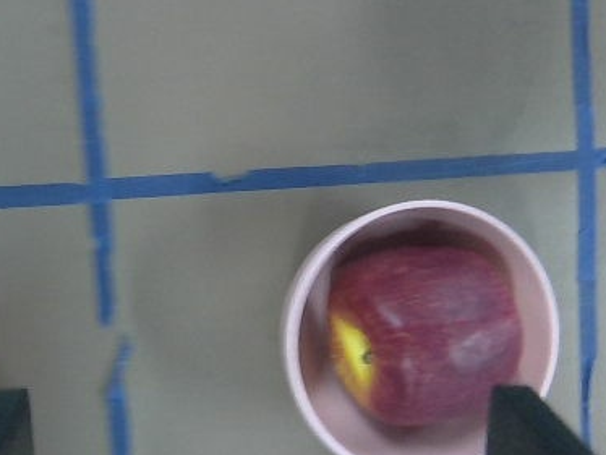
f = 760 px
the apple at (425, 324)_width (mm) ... 76
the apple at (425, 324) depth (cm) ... 30.1
